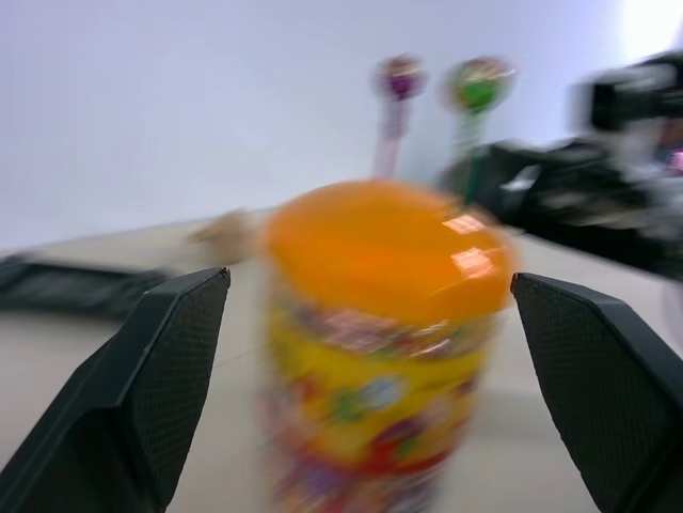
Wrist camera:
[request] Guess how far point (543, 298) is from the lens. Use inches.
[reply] 4 in or so.
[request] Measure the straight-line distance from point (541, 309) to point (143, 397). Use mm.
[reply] approx 79 mm
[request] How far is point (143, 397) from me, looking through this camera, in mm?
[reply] Point (143, 397) sits about 60 mm away.
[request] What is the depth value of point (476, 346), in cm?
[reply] Estimated at 20 cm.
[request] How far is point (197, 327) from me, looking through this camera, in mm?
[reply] Approximately 81 mm.
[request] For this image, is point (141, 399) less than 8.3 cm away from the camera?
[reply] Yep.
